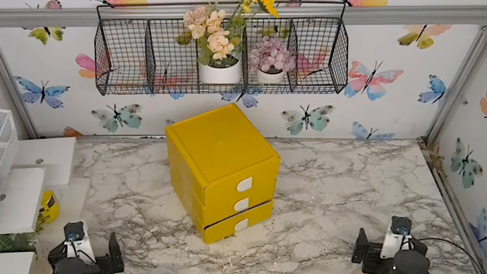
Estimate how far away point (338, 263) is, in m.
0.99
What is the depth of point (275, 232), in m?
1.04
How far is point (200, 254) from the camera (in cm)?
100.7
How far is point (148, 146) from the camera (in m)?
1.23
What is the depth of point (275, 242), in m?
1.02
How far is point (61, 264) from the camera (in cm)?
71.5
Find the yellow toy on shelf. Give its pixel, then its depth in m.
(50, 204), 0.994 m
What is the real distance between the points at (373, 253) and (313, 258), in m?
0.18
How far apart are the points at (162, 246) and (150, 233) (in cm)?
4.9
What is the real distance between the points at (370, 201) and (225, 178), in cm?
46.0
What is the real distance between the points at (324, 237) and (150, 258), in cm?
42.7
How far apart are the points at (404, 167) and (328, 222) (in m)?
0.31
